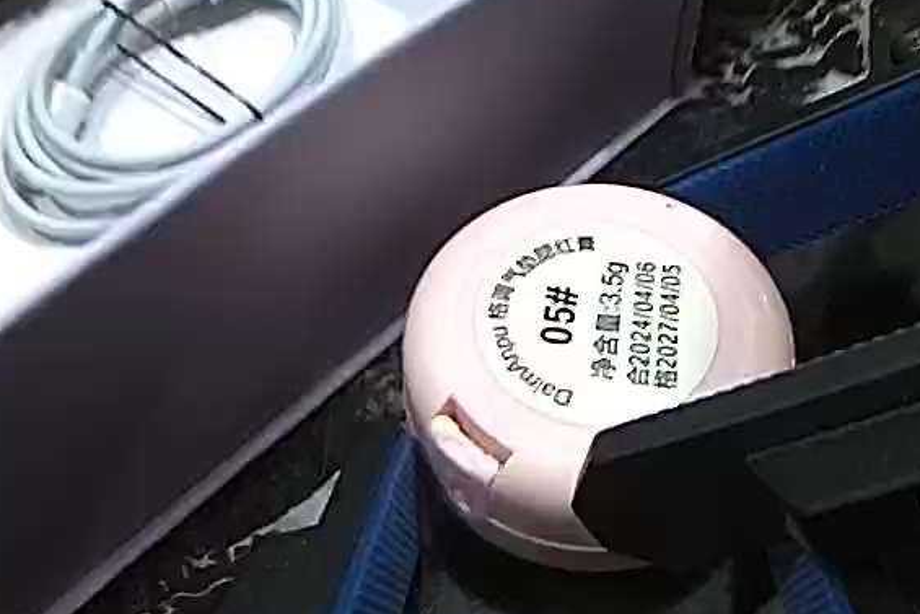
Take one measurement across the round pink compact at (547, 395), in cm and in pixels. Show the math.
Real size: about 4.8 cm
Endpoints: (458, 511), (693, 207)
Size in the image = sqrt((693 - 458)^2 + (511 - 207)^2) = 384 px
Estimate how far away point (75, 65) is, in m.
0.169
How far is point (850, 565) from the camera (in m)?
0.088
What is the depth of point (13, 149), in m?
0.157
